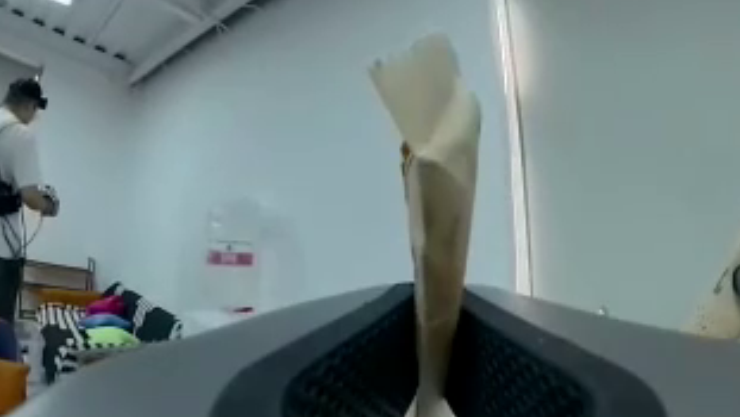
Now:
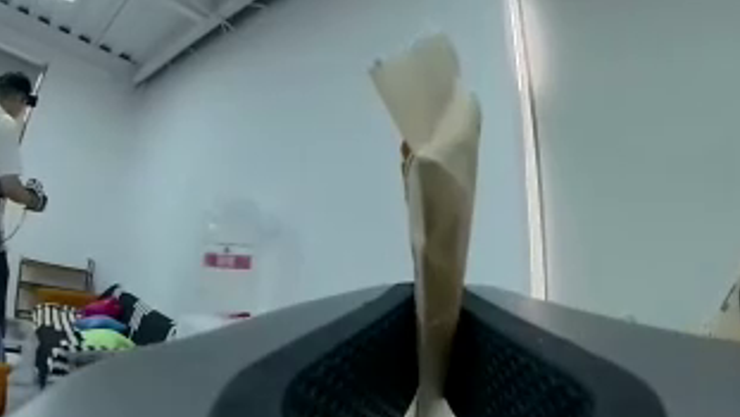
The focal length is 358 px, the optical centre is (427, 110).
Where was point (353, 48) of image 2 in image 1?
[347, 52]
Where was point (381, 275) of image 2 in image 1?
[381, 274]
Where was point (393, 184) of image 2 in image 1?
[393, 184]
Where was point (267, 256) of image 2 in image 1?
[269, 253]
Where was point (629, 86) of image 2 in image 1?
[611, 90]
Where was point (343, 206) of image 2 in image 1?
[341, 204]
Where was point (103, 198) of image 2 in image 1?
[102, 198]
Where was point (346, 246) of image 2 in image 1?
[344, 242]
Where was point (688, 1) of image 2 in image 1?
[670, 6]
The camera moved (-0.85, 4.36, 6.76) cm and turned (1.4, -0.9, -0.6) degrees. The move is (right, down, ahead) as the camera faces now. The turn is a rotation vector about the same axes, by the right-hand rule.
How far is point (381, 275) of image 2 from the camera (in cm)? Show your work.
Same point in image 1: (381, 274)
Lens distortion: too large to triangulate
Estimated depth ≈ 116.5 cm
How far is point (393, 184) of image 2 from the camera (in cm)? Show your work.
Same point in image 1: (393, 184)
Lens distortion: small
Corrected for the turn = (393, 184) rotated by (-1.4, 0.9, 0.6) degrees = (398, 193)
Parallax in y = 193 - 184 = 9 px, too small to triangulate
Estimated depth ≈ 128.0 cm
